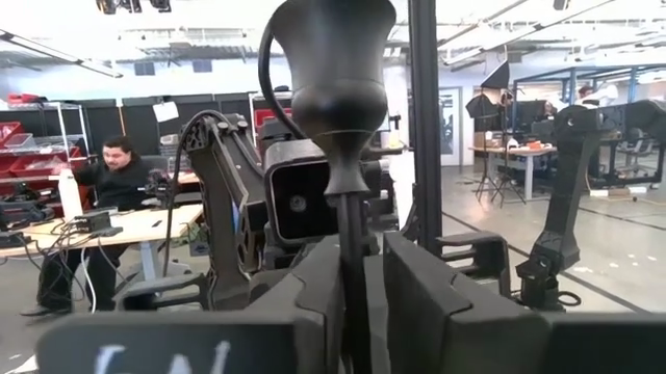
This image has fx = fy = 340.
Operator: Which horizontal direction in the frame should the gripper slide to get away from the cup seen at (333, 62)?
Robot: right
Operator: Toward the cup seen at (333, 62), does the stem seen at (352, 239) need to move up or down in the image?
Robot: up
